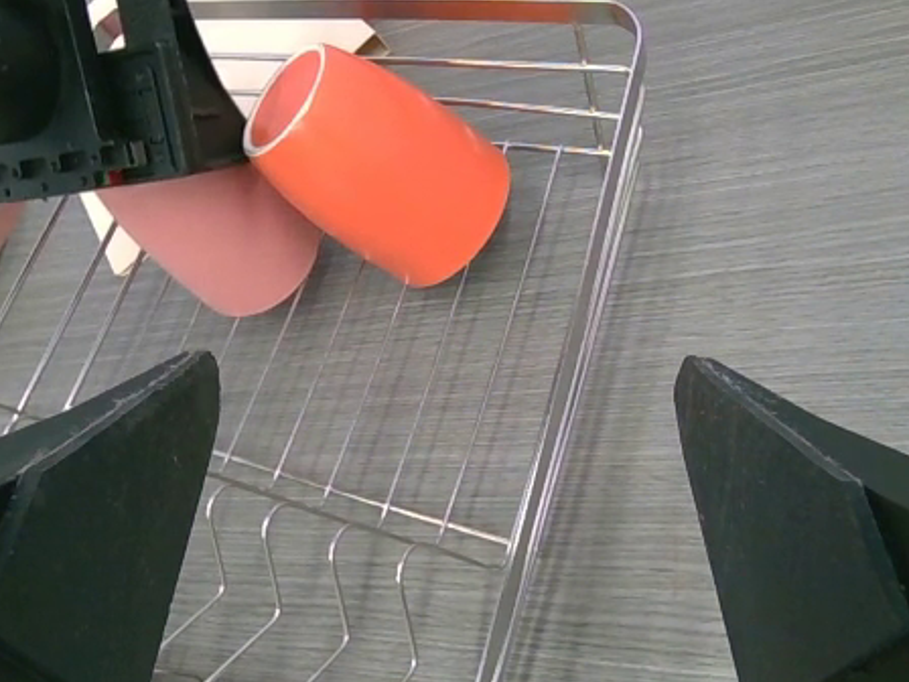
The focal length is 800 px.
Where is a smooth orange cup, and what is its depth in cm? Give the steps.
Pixel: (370, 157)
Endpoints: (266, 90), (487, 237)
Span in the image = √((487 − 266)² + (237 − 90)²) = 265 px
Physical span ≈ 11.7 cm
Distance from the camera = focal length × physical span ÷ span in the image = 800 × 11.7 ÷ 265 = 35.3 cm
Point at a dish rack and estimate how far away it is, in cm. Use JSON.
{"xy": [394, 445], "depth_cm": 38.9}
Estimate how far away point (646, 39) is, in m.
0.450
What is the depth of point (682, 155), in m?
0.406
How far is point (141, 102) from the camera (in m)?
0.295
